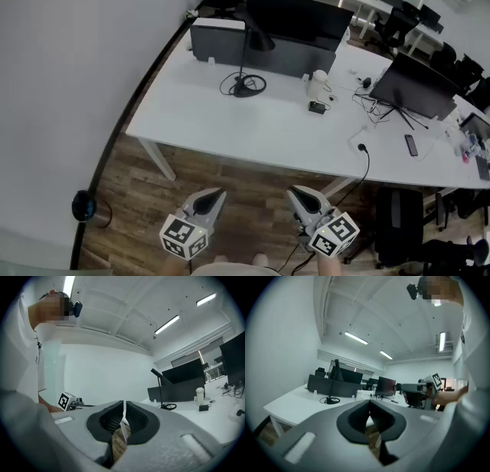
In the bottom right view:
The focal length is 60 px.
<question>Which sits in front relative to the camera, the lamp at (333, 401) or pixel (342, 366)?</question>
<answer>the lamp at (333, 401)</answer>
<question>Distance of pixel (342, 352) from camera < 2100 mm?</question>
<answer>no</answer>
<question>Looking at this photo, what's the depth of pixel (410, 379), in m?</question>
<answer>about 3.392 m</answer>
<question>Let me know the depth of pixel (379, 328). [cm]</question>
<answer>about 234.7 cm</answer>
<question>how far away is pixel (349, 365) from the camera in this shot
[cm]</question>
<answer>about 385.1 cm</answer>
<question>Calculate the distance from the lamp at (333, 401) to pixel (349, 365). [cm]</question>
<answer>about 344.8 cm</answer>
